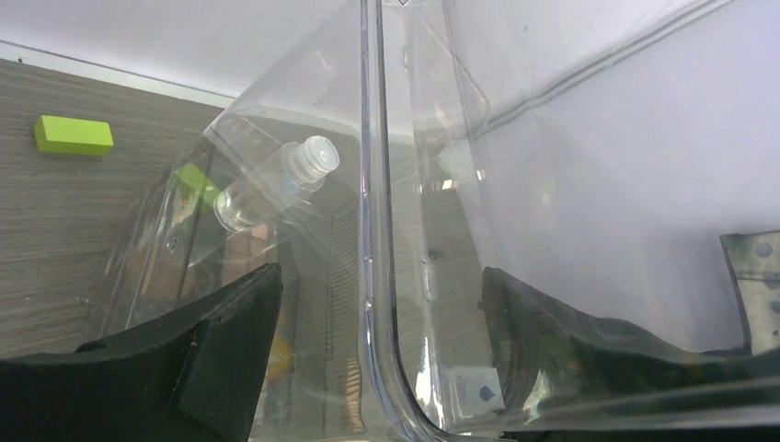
Question: what depth is the green brick near [66, 135] at
Use m. Leave out the unit.
Answer: 0.343

Question: What's the grasp width for the green brick near [66, 135]? Use m. Leave out the unit.
Answer: 0.030

